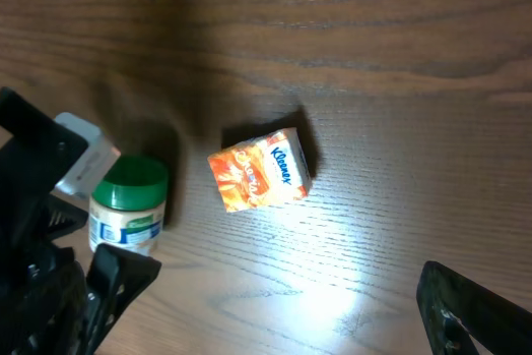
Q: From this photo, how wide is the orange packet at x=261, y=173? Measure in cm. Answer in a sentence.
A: Edge to edge, the orange packet at x=261, y=173 spans 5.0 cm.
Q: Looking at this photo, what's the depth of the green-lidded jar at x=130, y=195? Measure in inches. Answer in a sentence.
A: In this image, the depth of the green-lidded jar at x=130, y=195 is roughly 11.0 in.
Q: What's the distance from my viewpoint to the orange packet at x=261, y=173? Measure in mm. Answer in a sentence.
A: The camera is separated from the orange packet at x=261, y=173 by 250 mm.
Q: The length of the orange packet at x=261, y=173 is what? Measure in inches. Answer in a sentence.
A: Taking its longest dimension, the orange packet at x=261, y=173 measures about 2.9 in.
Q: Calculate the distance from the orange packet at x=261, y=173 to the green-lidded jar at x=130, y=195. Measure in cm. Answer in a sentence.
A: In the real scene, the orange packet at x=261, y=173 and the green-lidded jar at x=130, y=195 are separated by 11.6 cm, point to point.
